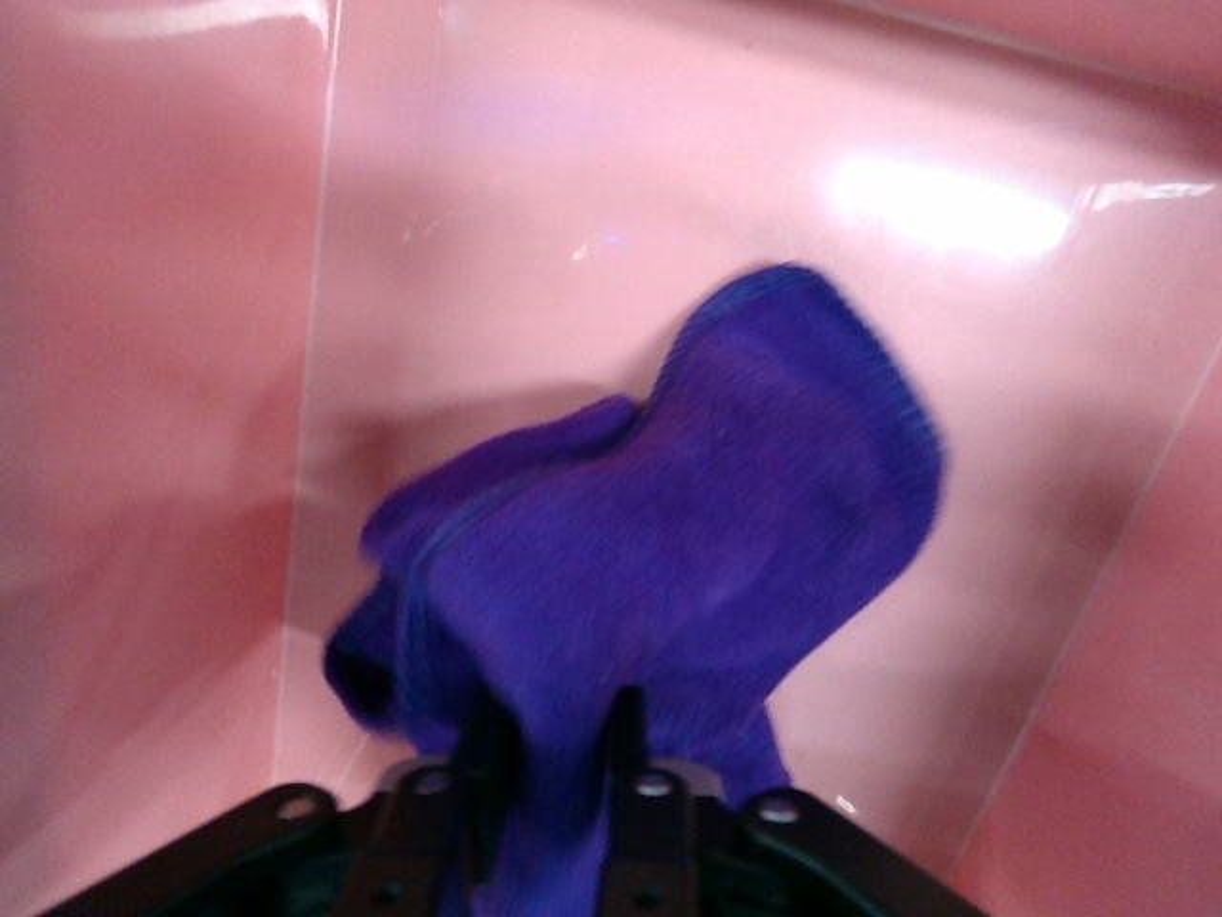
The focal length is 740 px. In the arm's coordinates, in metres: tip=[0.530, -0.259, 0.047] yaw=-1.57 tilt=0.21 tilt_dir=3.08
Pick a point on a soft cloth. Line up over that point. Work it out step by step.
Soft cloth: at (676, 545)
Spot straight below the gripper: (567, 730)
Gap right in the picture ≈ 0.024 m
Gap up in the picture ≈ 0.044 m
Picture right, in the arm's axes = (cos(yaw), sin(yaw)) = (cos(-1.57), sin(-1.57)) = (0.001, -1.000)
Picture up, in the arm's axes = (-sin(yaw), cos(yaw)) = (1.000, 0.001)
Move = gap right × picture right + gap up × picture up = 0.024 × (0.001, -1.000) + 0.044 × (1.000, 0.001) = (0.044, -0.024) m
Goal = tip + move = (0.530, -0.259) + (0.044, -0.024) = (0.574, -0.283) m
Distance to move = √(0.044² + (-0.024)²) = 0.050 m
Lined up to begin with (within 0.02 m)? 0.050 ≥ 0.02, so no
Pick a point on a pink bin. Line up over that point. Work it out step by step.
Pink bin: at (329, 243)
Spot straight below the gripper: (567, 730)
Gap right in the picture ≈ -0.055 m
Gap up in the picture ≈ 0.103 m
Picture right, in the arm's axes = (cos(yaw), sin(yaw)) = (cos(-1.57), sin(-1.57)) = (0.001, -1.000)
Picture up, in the arm's axes = (-sin(yaw), cos(yaw)) = (1.000, 0.001)
Move = gap right × picture right + gap up × picture up = -0.055 × (0.001, -1.000) + 0.103 × (1.000, 0.001) = (0.103, 0.055) m
Goal = tip + move = (0.530, -0.259) + (0.103, 0.055) = (0.633, -0.204) m
Distance to move = √(0.103² + 0.055²) = 0.117 m
Lined up to begin with (within 0.02 m)? 0.117 ≥ 0.02, so no
